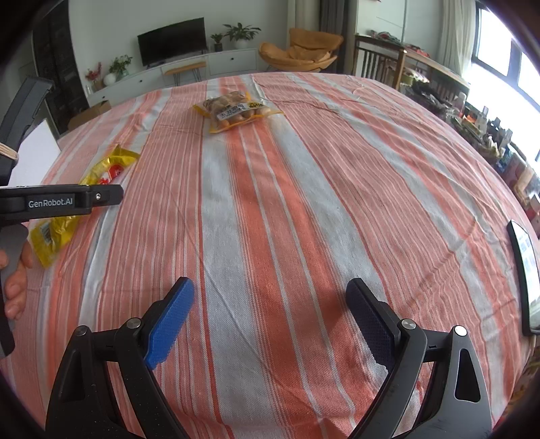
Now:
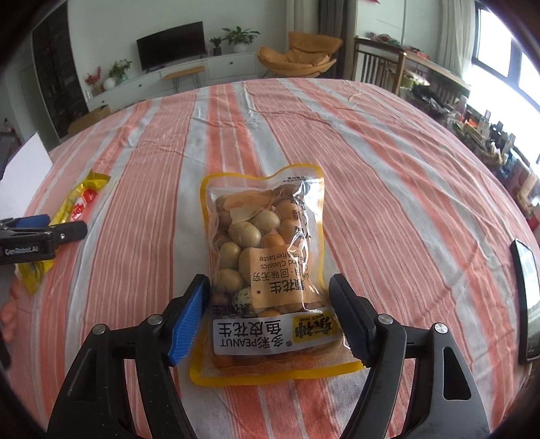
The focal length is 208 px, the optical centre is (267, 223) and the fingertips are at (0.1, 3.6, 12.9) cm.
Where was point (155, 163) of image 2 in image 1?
[175, 143]
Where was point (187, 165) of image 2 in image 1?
[208, 144]
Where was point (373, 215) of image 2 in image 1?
[381, 187]
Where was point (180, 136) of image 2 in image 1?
[197, 120]
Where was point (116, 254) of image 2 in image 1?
[139, 222]
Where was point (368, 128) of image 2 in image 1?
[372, 118]
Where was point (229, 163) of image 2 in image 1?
[248, 142]
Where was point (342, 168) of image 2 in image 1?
[351, 149]
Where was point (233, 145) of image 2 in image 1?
[250, 127]
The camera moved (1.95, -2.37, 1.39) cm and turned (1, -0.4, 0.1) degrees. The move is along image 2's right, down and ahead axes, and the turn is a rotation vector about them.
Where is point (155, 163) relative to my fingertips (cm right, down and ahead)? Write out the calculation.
In image 1: (175, 143)
Lens distortion: too large to triangulate
Depth by eye ≈ 21.3 cm
Right of the camera ≈ -13.1 cm
Down from the camera ≈ -7.0 cm
From the fingertips = (right, down, depth) - fingertips = (-13.1, -7.0, 21.3) - (0.1, 3.6, 12.9) = (-13.2, -10.6, 8.4) cm
Between the fingers? no
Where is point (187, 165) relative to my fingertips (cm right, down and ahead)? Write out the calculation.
In image 1: (208, 144)
Lens distortion: small
Corrected for the turn = (208, 144) rotated by (-1, 0.4, -0.1) degrees = (210, 148)
Shift in x = 210 - 187 = 23 px
Pixels from centre = 210 - 267 = -57 px
Depth = (focal length × move right - pixels from centre × move ahead) / shift = (208 × 1.95 - (-57) × 1.39) / 23 = (405.6 - (-79.23)) / 23 = 484.83 / 23 = 21.1 cm
Right of the camera ≈ -8.7 cm
Down from the camera ≈ -6.4 cm
From the fingertips = (right, down, depth) - fingertips = (-8.7, -6.4, 21.1) - (0.1, 3.6, 12.9) = (-8.8, -10.0, 8.2) cm
Between the fingers? no
